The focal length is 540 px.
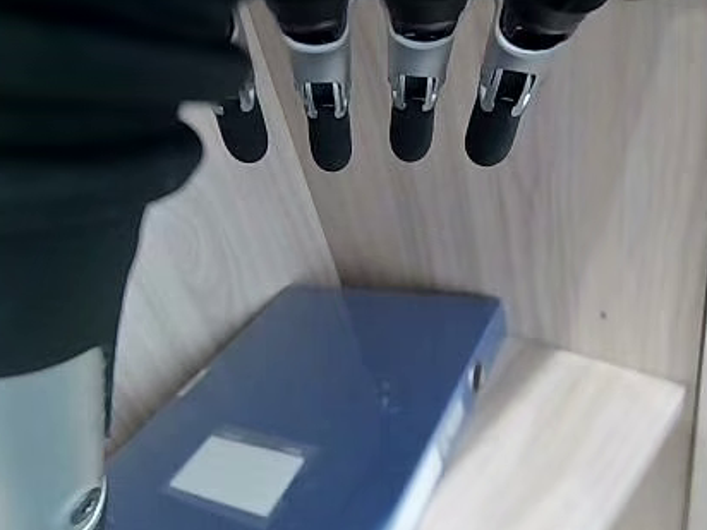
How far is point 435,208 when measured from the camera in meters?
0.451

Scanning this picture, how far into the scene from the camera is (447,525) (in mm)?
342

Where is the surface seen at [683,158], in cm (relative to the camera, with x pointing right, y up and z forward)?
(18.7, 6.0, 32.4)

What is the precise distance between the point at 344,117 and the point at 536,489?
292 millimetres

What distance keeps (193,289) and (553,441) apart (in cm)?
30.8

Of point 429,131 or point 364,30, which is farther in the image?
point 364,30

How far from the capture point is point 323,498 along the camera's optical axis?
1.089 feet

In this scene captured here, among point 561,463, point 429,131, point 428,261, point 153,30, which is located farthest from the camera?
point 428,261

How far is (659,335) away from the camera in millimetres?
390

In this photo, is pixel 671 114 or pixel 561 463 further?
pixel 561 463

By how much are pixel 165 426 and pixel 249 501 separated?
0.349 feet

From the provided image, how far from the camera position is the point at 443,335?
435mm

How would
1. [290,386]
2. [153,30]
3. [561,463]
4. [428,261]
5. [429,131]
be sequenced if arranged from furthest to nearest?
[428,261] > [290,386] > [561,463] > [429,131] > [153,30]

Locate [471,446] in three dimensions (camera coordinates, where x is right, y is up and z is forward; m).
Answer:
(0.083, -0.130, 0.388)

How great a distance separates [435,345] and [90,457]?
1.234 feet

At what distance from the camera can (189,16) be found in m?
0.053

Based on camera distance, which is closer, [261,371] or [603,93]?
[603,93]

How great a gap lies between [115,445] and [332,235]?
11.01 inches

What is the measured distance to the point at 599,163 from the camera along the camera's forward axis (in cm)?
35.3

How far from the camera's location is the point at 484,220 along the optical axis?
0.426 m

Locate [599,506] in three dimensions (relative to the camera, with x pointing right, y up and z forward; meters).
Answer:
(0.151, -0.149, 0.340)

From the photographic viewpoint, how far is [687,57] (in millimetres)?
297

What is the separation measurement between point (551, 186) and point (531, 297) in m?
0.100
